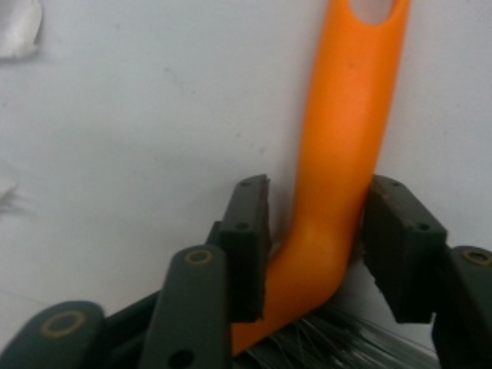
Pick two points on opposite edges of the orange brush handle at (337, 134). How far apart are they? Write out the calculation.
Actual span ≈ 8.3 cm
Endpoints: (280, 326), (370, 25)
Span in the image = √((370 - 280)² + (326 - 25)²) = 314 px
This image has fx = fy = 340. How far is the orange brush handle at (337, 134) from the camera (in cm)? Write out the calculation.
Depth = focal length × actual span / span in the image = 340 × 8.3 / 314 = 9.0 cm
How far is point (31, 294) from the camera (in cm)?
11.1
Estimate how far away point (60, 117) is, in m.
0.110
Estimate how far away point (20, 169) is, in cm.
11.0
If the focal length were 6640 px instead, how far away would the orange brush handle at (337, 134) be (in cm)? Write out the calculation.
Depth = focal length × actual span / span in the image = 6640 × 8.3 / 314 = 175.5 cm
